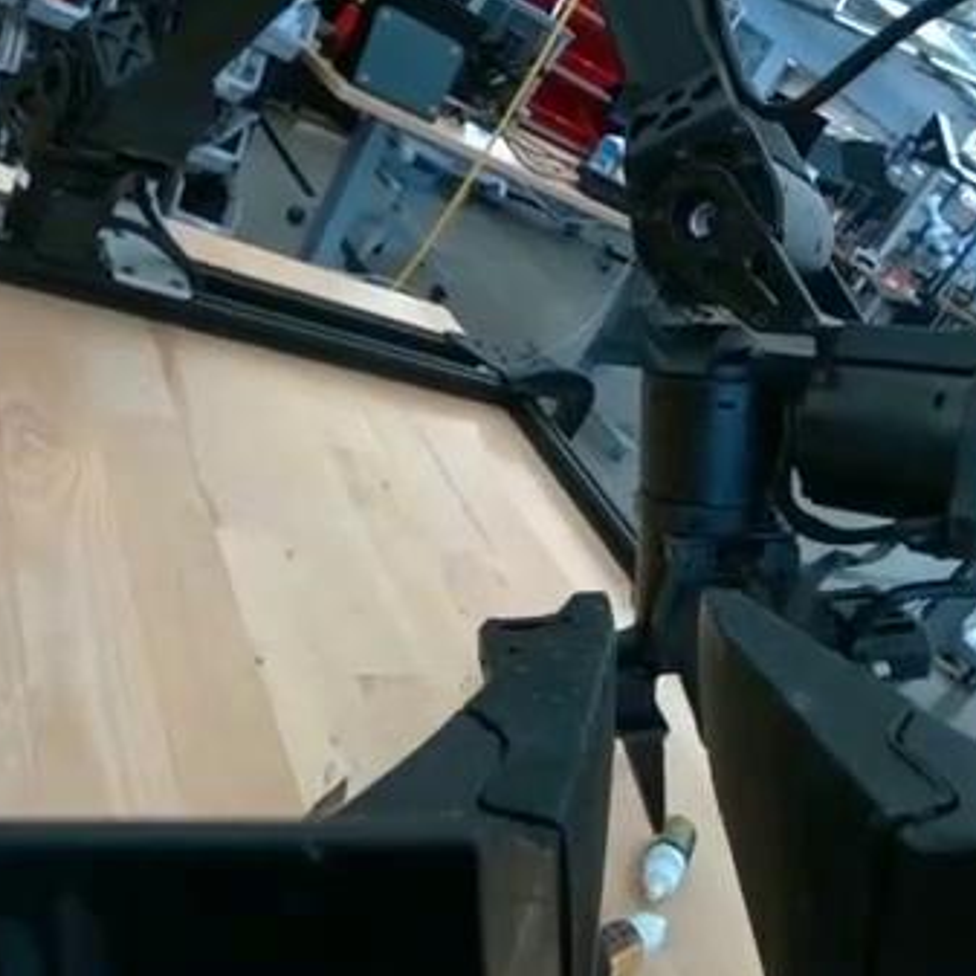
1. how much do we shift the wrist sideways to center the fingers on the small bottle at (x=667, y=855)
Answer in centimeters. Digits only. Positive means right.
3.7
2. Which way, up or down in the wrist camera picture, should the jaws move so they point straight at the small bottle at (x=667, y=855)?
down
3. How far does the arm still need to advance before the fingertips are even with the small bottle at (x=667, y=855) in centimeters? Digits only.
24.0
